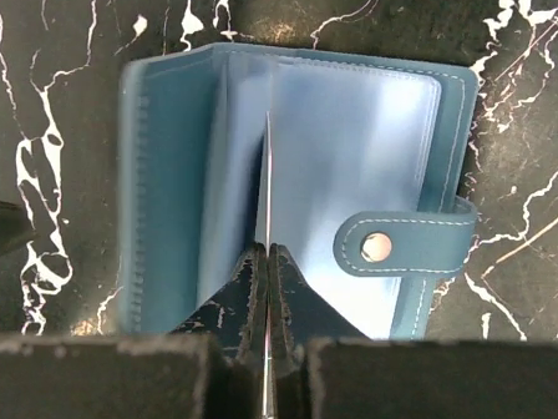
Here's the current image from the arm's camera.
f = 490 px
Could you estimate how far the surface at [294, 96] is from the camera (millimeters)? about 159mm
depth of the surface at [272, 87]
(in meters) about 0.160m
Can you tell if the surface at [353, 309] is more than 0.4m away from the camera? no
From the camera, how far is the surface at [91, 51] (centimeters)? about 18.7cm
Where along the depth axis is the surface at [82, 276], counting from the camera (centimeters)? about 22.9cm
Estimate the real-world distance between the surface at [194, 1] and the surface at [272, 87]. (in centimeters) about 4.4cm
